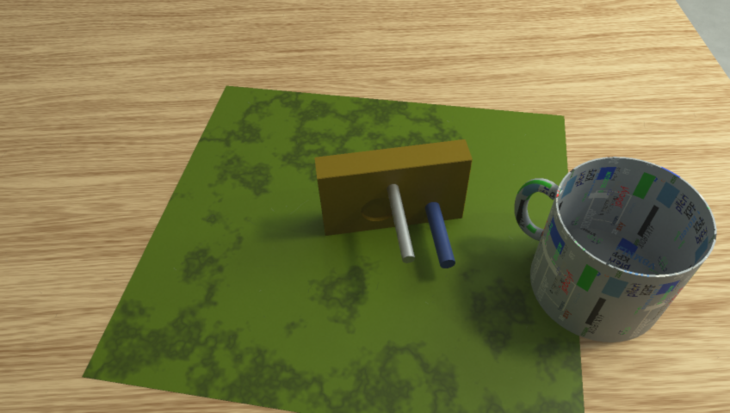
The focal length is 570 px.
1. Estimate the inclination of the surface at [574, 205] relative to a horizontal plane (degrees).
90
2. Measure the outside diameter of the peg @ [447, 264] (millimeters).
12
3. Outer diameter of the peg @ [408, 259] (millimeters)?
9
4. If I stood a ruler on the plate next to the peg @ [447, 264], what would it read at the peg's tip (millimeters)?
56
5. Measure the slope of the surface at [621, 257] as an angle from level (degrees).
0
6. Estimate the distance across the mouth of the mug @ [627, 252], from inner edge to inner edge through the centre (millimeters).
97
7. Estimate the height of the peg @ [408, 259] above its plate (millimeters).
67
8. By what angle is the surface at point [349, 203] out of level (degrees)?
90
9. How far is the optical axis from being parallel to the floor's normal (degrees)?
39
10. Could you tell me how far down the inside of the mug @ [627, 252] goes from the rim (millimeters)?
83
